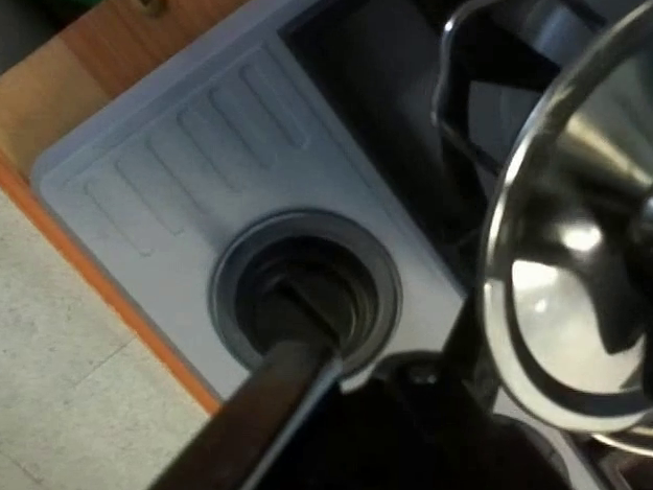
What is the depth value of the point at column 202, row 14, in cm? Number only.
20
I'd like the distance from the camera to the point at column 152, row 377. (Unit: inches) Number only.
38
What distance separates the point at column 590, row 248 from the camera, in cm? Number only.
15
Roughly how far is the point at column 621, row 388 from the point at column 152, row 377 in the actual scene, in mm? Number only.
852
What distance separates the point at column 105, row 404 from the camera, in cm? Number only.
98
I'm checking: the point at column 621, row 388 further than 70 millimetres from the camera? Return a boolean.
true
